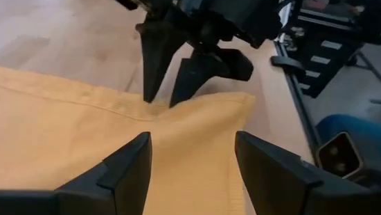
Q1. Fingertips to the cloth at (167,132): how far in inches? No need to be exact. Answer in JSON.
A1. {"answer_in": 5}

